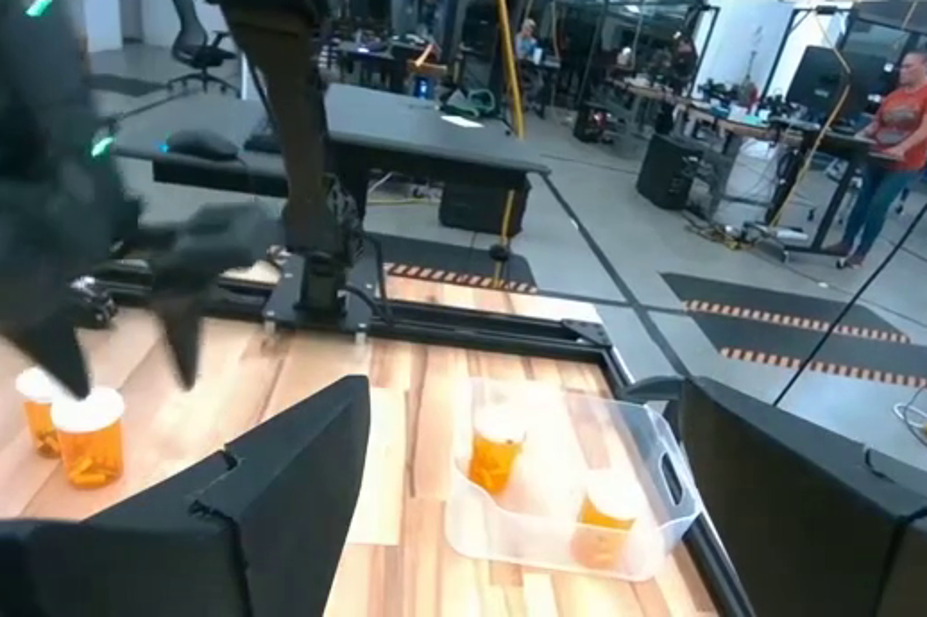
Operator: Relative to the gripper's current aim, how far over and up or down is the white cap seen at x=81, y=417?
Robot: Left 0.302 m, then down 0.174 m
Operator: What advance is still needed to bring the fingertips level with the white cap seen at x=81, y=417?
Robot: 0.267 m
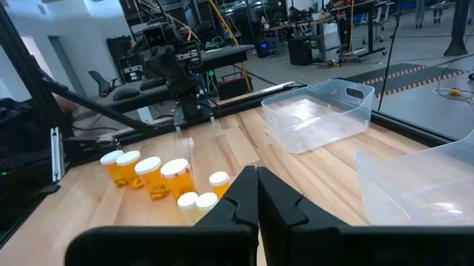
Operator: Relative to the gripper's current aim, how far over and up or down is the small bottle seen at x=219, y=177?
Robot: Left 0.033 m, then down 0.118 m
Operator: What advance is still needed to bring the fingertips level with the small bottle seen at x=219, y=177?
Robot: 0.196 m
